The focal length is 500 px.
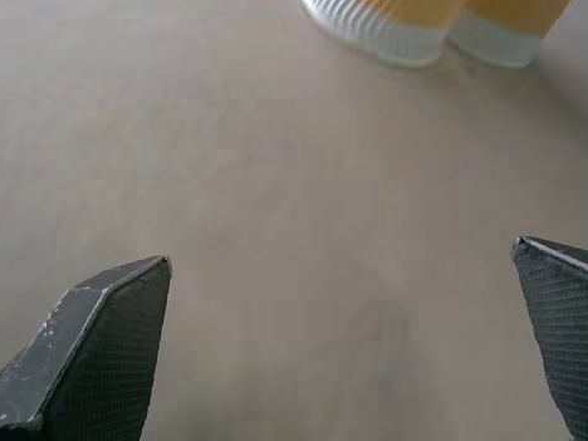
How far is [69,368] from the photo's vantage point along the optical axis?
61 millimetres

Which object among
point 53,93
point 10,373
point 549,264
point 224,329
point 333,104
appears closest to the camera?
point 10,373

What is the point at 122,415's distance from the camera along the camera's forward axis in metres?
0.07

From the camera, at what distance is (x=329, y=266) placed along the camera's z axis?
0.472ft

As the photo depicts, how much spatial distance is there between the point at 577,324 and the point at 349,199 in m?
0.09

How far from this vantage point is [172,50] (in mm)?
190

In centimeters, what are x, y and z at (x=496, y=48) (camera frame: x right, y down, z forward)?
(10.6, -9.0, 26.0)

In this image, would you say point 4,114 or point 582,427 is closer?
point 582,427

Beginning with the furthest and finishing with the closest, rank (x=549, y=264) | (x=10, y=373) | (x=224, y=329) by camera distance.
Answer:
(x=224, y=329), (x=549, y=264), (x=10, y=373)

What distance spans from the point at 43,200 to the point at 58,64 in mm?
60

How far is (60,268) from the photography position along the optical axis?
0.12 m

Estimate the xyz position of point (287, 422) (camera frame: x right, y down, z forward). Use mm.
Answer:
(-2, 46, 110)

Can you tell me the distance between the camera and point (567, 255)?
85mm

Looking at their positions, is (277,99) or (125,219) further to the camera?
(277,99)

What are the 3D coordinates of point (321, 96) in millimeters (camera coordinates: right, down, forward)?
(11, -49, 198)

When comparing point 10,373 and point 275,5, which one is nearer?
point 10,373

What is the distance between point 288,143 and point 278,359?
0.08 meters

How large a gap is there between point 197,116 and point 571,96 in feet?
0.66

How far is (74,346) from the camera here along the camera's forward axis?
6.4 cm

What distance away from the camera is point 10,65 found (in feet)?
0.53

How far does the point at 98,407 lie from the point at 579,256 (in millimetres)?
80

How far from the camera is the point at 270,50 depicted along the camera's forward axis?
0.686ft

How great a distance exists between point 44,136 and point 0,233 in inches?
1.44
